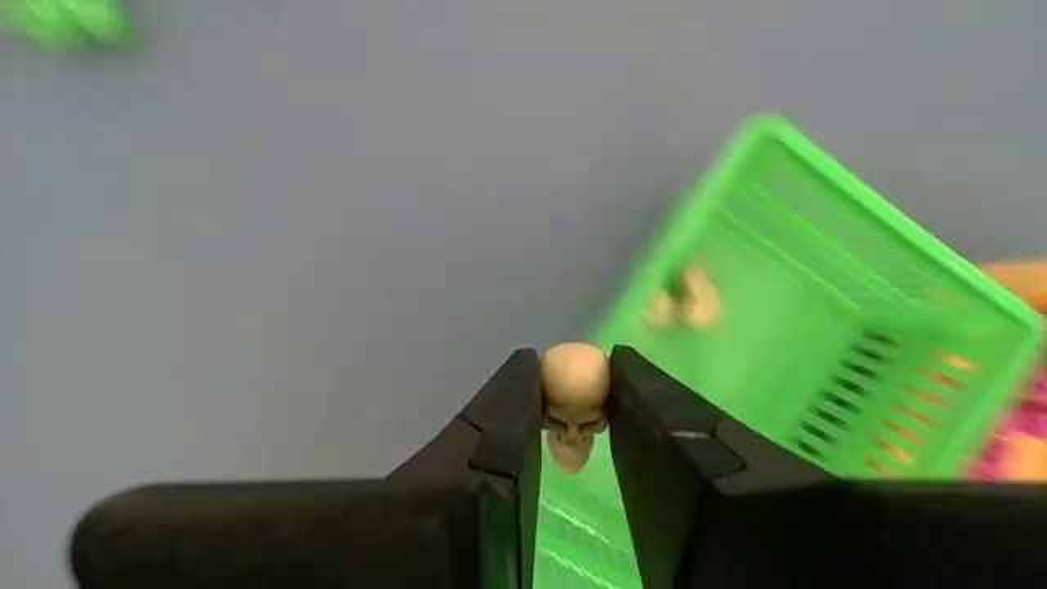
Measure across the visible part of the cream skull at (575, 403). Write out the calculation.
True size ≈ 2.6 cm
Endpoints: (575, 342), (575, 472)
Size in the image = 472 - 342 = 130 px
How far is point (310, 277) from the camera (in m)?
0.186
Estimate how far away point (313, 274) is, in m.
0.186
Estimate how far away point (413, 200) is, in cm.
18.7
